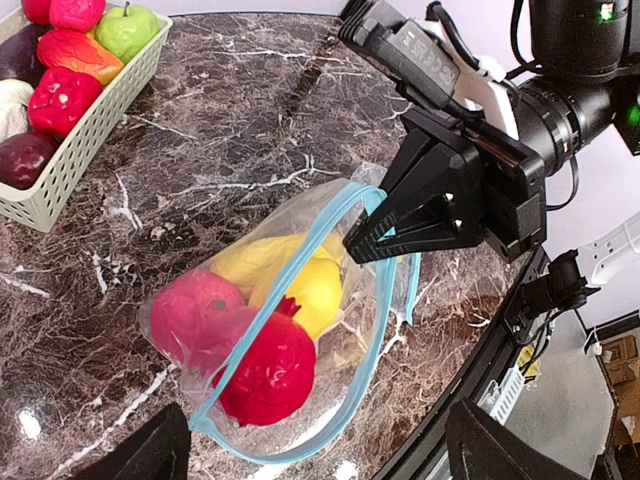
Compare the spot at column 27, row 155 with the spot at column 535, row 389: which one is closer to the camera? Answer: The spot at column 27, row 155.
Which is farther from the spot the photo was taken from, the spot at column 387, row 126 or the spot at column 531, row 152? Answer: The spot at column 387, row 126.
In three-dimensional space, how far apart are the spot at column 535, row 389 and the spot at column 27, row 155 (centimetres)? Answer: About 73.5 centimetres.
